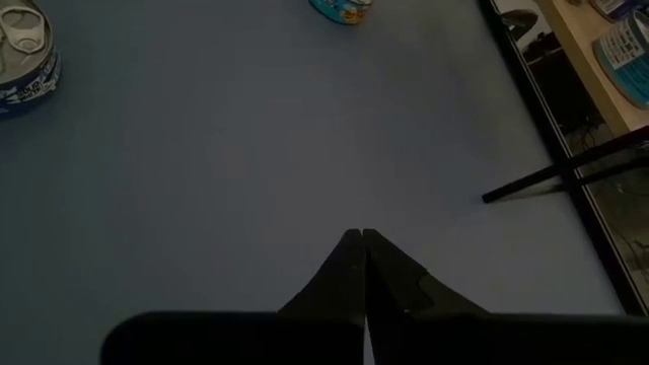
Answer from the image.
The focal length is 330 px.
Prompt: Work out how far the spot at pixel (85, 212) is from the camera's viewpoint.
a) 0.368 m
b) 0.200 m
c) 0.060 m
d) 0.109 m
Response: b

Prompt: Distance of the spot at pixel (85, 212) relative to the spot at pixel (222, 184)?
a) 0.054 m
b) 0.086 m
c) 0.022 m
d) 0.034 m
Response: b

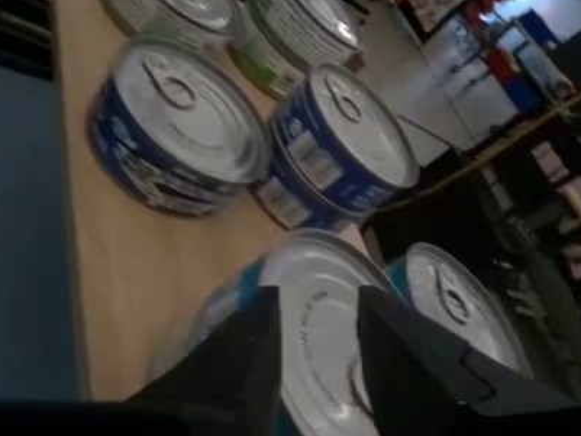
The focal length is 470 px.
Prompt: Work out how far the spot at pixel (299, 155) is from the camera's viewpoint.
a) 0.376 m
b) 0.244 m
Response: b

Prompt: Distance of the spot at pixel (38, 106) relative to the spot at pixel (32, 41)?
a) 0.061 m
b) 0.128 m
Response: a

